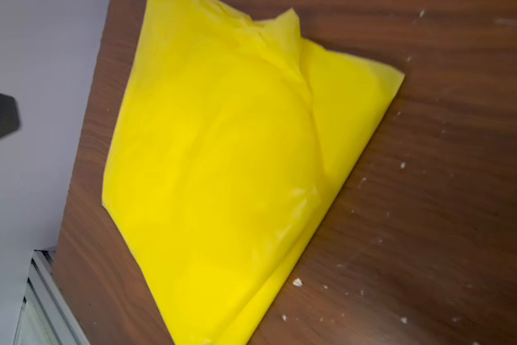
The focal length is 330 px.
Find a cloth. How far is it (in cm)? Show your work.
Position in the image: (249, 114)
Edges: (141, 270), (290, 9)
Apparent span = √((290 - 141)² + (270 - 9)²) = 301 px
Real span ≈ 18.7 cm
Distance = focal length · real span / apparent span = 330 · 18.7 / 301 = 20.5 cm
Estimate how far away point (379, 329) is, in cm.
14.4
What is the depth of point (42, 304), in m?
0.43
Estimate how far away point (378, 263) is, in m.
0.15
